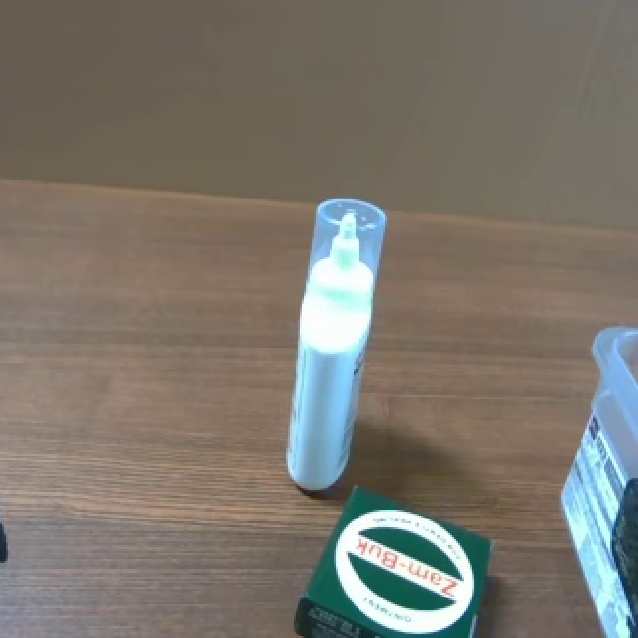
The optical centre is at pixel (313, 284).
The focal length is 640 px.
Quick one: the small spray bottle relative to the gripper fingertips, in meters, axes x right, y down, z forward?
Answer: 0.011, -0.026, 0.177
